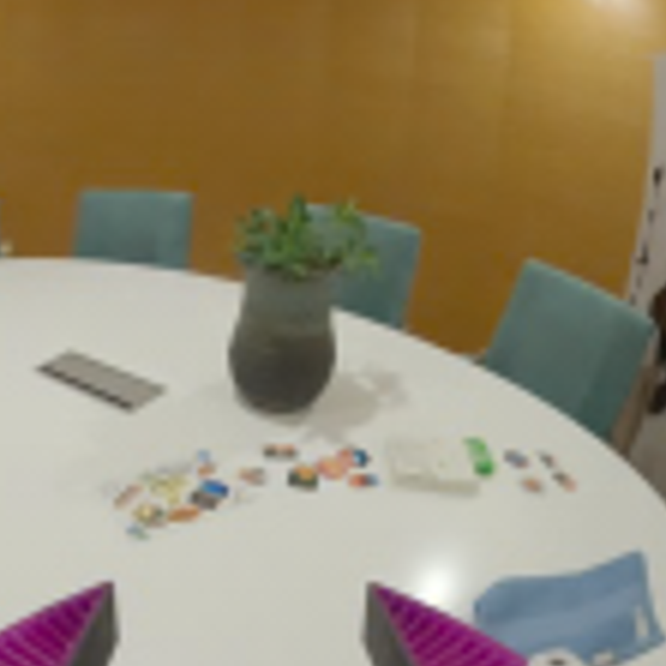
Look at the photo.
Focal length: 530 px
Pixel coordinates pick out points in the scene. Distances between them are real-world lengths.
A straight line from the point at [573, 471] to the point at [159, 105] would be three hundred nine centimetres long.
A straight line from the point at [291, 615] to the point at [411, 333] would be two hundred seventy centimetres long.
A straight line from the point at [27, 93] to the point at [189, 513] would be three hundred twenty-six centimetres long.
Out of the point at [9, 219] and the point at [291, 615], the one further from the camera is the point at [9, 219].
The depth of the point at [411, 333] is three hundred twenty-one centimetres.
